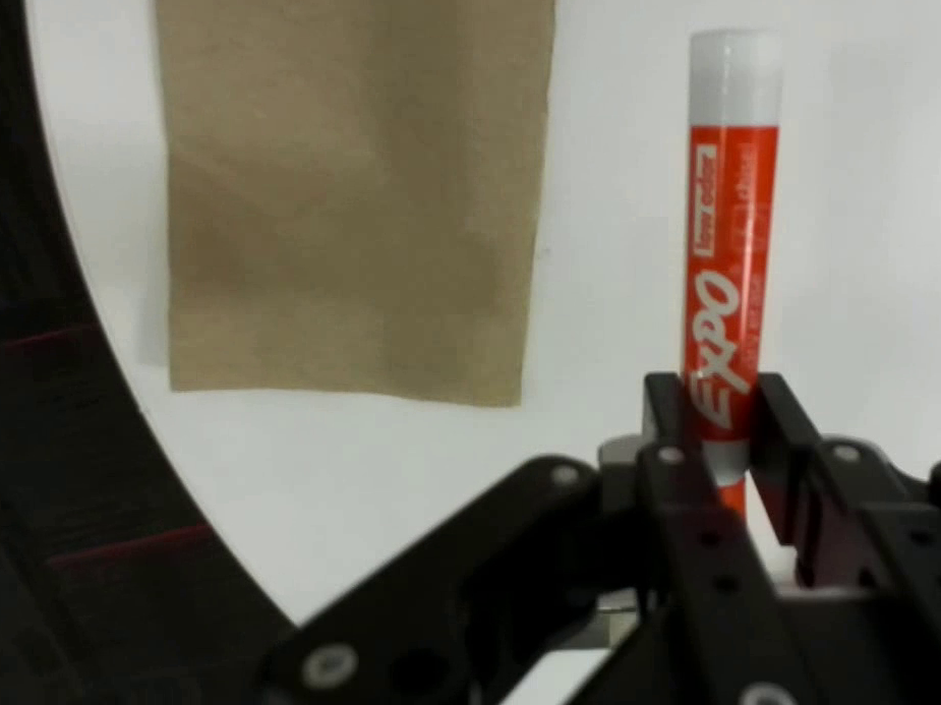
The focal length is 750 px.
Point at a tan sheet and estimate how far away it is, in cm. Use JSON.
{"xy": [357, 196], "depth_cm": 21.9}
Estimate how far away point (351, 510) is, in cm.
25.6
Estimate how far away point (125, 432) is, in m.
1.01
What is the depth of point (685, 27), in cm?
20.9
